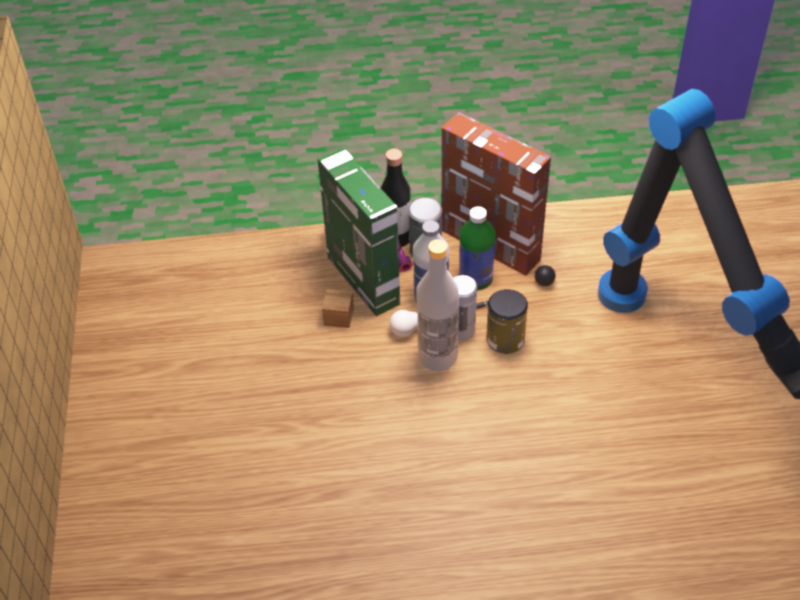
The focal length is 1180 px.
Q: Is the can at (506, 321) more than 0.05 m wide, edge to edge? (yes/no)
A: yes
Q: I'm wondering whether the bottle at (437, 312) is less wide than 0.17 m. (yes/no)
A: yes
